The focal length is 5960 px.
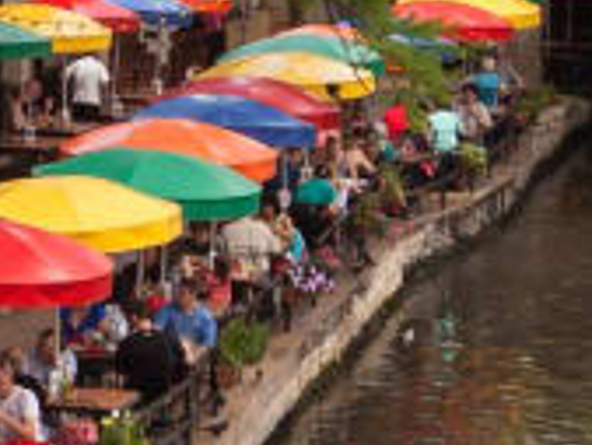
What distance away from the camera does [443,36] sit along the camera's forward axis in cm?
5066

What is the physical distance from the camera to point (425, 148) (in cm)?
4928

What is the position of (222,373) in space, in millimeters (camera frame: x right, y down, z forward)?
(-426, 860, 34067)

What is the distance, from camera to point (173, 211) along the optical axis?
33.8 metres

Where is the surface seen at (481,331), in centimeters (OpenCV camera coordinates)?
(127, 75, 4131)

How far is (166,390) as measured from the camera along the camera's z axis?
31822 mm

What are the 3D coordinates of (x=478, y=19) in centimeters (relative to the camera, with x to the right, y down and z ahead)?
(160, -180, 5304)

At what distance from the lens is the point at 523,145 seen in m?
55.9

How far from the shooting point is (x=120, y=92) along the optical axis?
51650 millimetres

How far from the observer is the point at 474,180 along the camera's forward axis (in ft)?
165

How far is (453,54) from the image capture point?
51.8 m

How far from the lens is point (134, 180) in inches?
1401
